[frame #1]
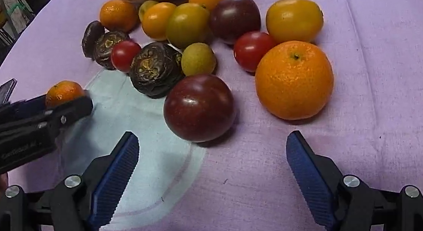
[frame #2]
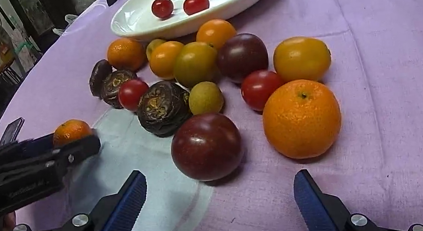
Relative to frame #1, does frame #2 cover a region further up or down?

up

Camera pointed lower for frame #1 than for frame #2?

yes

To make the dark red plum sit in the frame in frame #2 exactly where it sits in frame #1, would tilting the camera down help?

yes

